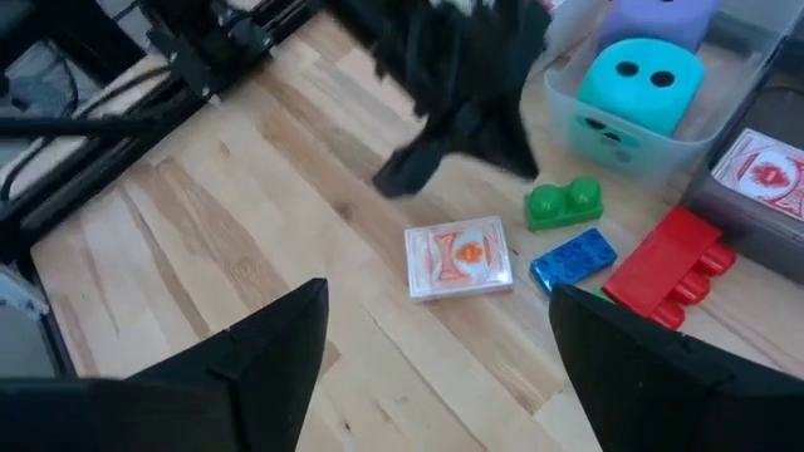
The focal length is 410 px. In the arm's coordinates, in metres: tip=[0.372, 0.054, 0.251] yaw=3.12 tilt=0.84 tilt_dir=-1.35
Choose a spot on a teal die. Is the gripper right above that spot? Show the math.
Teal die: pixel (641, 77)
Spot straight below the gripper: (496, 384)
Gap right in the image ≈ 0.140 m
Gap up in the image ≈ 0.221 m
Image right, in the arm's axes = (cos(yaw), sin(yaw)) = (cos(3.12), sin(3.12)) = (-1.000, 0.022)
Image up, in the arm's axes = (-sin(yaw), cos(yaw)) = (-0.022, -1.000)
Move = gap right × image right + gap up × image up = 0.140 × (-1.000, 0.022) + 0.221 × (-0.022, -1.000) = (-0.145, -0.218) m
Target = tip + move = (0.372, 0.054) + (-0.145, -0.218) = (0.227, -0.164) m
Distance to move = √((-0.145)² + (-0.218)²) = 0.262 m
Lined up (within 0.02 m)? 0.262 ≥ 0.02, so no
